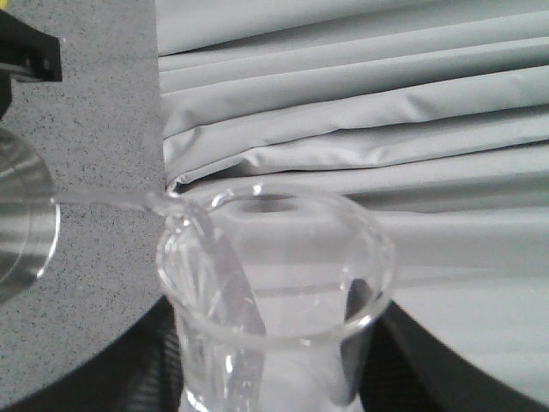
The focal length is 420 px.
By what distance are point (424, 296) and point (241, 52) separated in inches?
16.81

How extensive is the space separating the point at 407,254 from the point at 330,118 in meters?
0.205

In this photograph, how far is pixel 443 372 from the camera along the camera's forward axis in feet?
0.241

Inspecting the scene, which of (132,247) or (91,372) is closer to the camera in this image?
(91,372)

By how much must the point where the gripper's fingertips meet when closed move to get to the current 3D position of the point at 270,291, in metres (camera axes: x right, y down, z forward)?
(-0.003, 0.000, 0.025)

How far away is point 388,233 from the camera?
0.536 meters

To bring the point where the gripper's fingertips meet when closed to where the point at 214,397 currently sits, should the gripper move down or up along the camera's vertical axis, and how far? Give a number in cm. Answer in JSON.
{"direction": "down", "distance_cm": 1.7}

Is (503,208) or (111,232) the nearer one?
(111,232)

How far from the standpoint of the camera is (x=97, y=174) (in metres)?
0.457

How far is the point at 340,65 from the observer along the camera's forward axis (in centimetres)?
54.2

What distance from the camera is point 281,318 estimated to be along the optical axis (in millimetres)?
140

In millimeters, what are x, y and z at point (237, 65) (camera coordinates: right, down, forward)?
(-56, -180, 579)

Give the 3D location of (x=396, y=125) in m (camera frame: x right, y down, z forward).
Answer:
(0.154, -0.092, 0.545)

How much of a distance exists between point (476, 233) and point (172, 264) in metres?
0.508

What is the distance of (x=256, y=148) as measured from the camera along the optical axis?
0.556 m

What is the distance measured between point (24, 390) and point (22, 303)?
0.233 ft

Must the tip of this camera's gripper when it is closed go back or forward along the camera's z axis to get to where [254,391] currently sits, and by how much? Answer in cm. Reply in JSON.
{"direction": "back", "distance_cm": 1.9}

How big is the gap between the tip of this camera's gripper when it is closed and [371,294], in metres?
0.027

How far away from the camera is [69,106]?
421 millimetres

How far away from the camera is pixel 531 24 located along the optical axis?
518 millimetres

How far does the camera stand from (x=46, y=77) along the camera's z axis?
17.6 cm

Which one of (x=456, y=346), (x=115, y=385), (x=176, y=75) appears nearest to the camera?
(x=115, y=385)

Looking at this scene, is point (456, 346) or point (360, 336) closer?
point (360, 336)

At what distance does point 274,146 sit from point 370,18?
22.1cm

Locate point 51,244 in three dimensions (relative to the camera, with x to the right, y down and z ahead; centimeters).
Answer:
(-6.8, 1.4, 12.8)

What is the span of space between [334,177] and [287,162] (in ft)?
0.207

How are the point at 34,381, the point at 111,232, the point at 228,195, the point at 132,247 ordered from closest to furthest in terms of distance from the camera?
the point at 228,195
the point at 34,381
the point at 111,232
the point at 132,247
